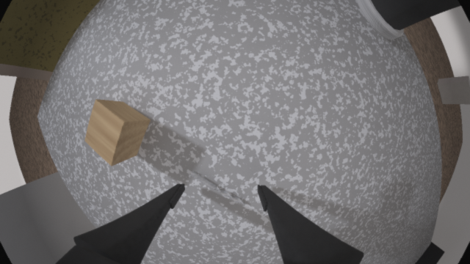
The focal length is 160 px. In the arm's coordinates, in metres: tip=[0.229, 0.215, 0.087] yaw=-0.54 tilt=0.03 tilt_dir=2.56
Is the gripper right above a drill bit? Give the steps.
Drill bit: pixel (215, 187)
Where the gripper would land: (221, 182)
Error right in the image ≈ -0.005 m
Error up in the image ≈ -0.003 m
Image right, in the arm's axes = (cos(yaw), sin(yaw)) = (cos(-0.54), sin(-0.54)) = (0.858, -0.514)
Image up, in the arm's axes = (-sin(yaw), cos(yaw)) = (0.514, 0.858)
Move = error right · image right + error up · image up = -0.005 · (0.858, -0.514) + (-0.003) · (0.514, 0.858) = (-0.006, 0.000) m
Goal = tip + move = (0.229, 0.215) + (-0.006, 0.000) = (0.223, 0.215) m
Distance to move = √((-0.006)² + 0.000²) = 0.006 m
Lined up (within 0.02 m)? 0.006 < 0.02, so yes
